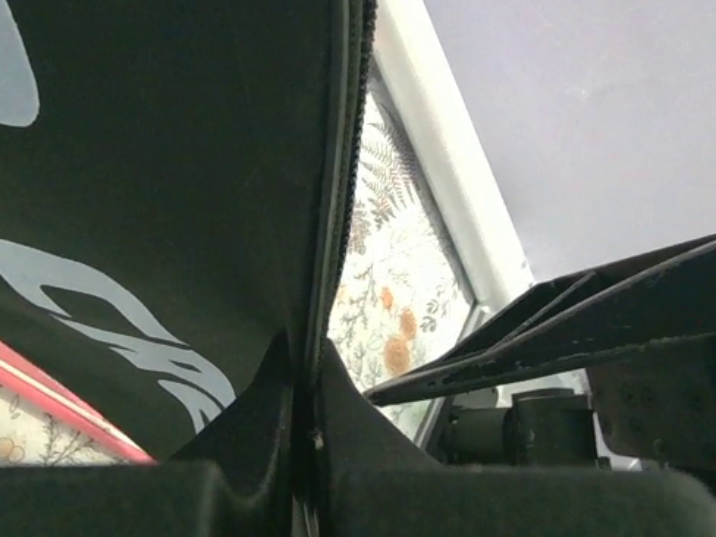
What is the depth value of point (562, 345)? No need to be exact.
17 centimetres

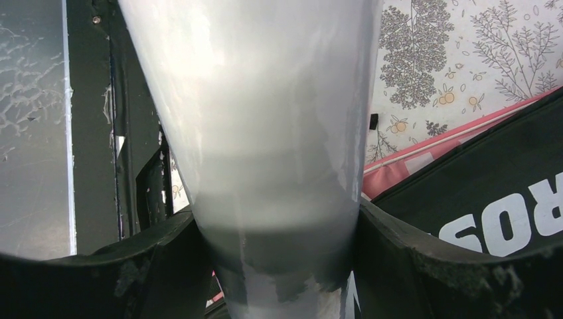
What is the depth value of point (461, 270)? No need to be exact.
5 centimetres

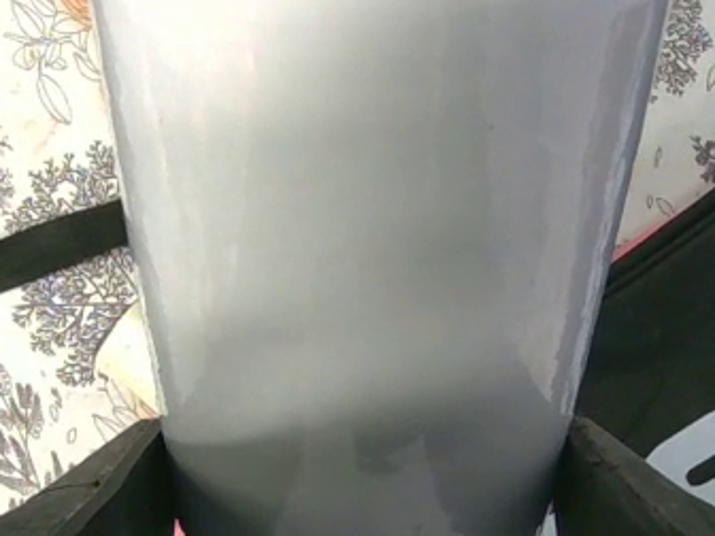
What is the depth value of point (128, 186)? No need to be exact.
10 centimetres

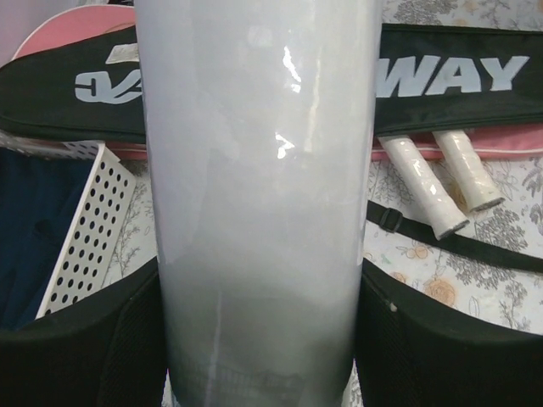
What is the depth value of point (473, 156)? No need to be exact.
34 centimetres

